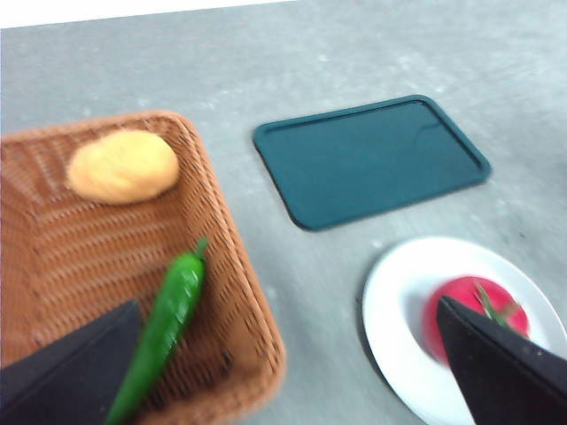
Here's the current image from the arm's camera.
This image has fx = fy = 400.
Operator: Is this statement false or true: the shiny green pepper at pixel (180, 292) is not to the left of the tomato at pixel (463, 289)? Format: JSON
Robot: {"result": "false"}
Operator: If crop_x is updated from the shiny green pepper at pixel (180, 292)'s center x to the tomato at pixel (463, 289)'s center x, does the crop move toward the left or right? Format: JSON
Robot: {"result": "right"}
Operator: Which side should I shove the white plate at pixel (408, 274) from, right or left, so it slides out of the frame across the closer side edge? Format: JSON
Robot: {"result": "left"}
